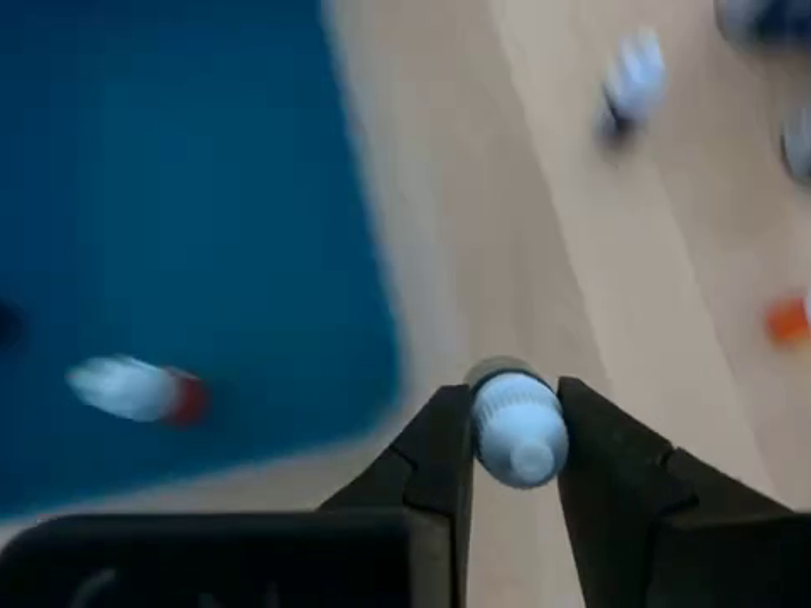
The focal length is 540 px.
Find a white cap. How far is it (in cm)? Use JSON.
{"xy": [127, 387], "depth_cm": 17.7}
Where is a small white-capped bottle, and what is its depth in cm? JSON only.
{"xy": [521, 436], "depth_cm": 8.4}
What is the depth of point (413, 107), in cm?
26.7
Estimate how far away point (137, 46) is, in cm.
28.0
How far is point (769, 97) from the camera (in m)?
0.266
